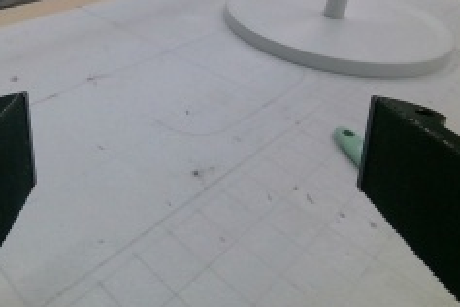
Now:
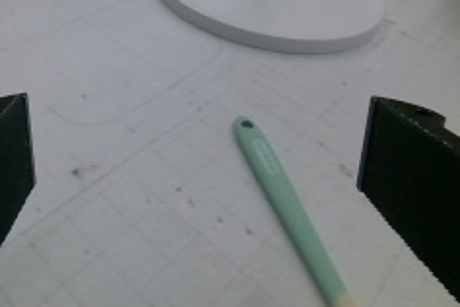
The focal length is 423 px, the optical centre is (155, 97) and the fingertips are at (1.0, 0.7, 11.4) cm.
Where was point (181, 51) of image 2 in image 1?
[268, 76]
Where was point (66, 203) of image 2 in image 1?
[193, 198]
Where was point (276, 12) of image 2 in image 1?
[349, 42]
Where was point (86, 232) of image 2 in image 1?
[217, 222]
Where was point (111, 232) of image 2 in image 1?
[241, 223]
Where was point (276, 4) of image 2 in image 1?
[347, 36]
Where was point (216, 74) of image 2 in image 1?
[306, 94]
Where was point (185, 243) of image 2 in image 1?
[314, 233]
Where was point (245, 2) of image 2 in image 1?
[318, 35]
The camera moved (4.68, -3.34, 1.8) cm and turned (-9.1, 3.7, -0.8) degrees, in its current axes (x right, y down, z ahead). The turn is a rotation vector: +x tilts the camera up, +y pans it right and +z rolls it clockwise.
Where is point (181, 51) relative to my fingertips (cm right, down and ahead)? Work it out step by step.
In image 1: (268, 76)
Lens distortion: small
Without the rotation = (268, 76) rotated by (9.1, -3.7, 0.8) degrees = (242, 10)
Shift in x = 242 - 181 = 61 px
Pixels from centre = 242 - 155 = 87 px
Depth = (focal length * move right - pixels from centre * move ahead) / shift = (423 * 4.68 - 87 * 1.8) / 61 = (1979.64 - 156.6) / 61 = 1823.04 / 61 = 29.9 cm
Right of the camera = (x - centre x) * depth / focal length = (181 - 155) * 29.9 / 423 = 1.8 cm
Down from the camera = (y - centre y) * depth / focal length = (51 - 97) * 29.9 / 423 = -3.3 cm
Offset = (right, down, depth) - fingertips = (1.8, -3.3, 29.9) - (1.0, 0.7, 11.4) = (0.8, -4.0, 18.5) cm
If I closed now, would that point be between the fingertips? no
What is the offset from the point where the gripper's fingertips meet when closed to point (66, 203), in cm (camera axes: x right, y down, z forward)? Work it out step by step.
In image 1: (193, 198)
Lens distortion: small
Without the rotation = (193, 198) rotated by (9.1, -3.7, 0.8) degrees = (164, 129)
Shift in x = 164 - 66 = 98 px
Pixels from centre = 164 - 155 = 9 px
Depth = (focal length * move right - pixels from centre * move ahead) / shift = (423 * 4.68 - 9 * 1.8) / 98 = (1979.64 - 16.2) / 98 = 1963.44 / 98 = 20.0 cm
Right of the camera = (x - centre x) * depth / focal length = (66 - 155) * 20.0 / 423 = -4.2 cm
Down from the camera = (y - centre y) * depth / focal length = (203 - 97) * 20.0 / 423 = 5.0 cm
Offset = (right, down, depth) - fingertips = (-4.2, 5.0, 20.0) - (1.0, 0.7, 11.4) = (-5.2, 4.3, 8.6) cm
If I closed now, would that point be between the fingertips? no
